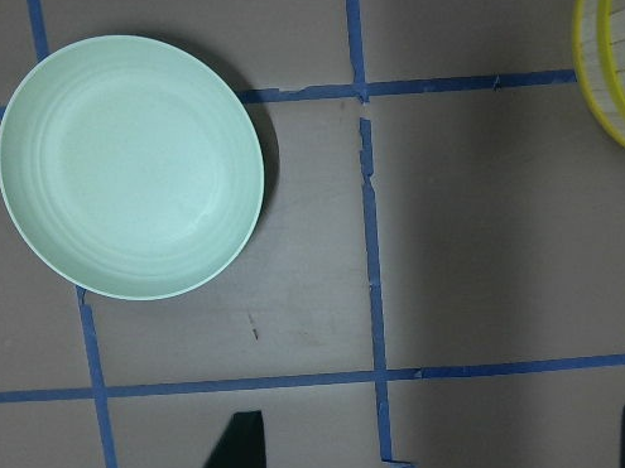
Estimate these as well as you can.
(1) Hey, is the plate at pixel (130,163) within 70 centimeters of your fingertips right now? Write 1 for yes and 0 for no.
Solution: 1
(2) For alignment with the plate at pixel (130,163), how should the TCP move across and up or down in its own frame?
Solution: left: 22.2 centimeters and up: 6.4 centimeters
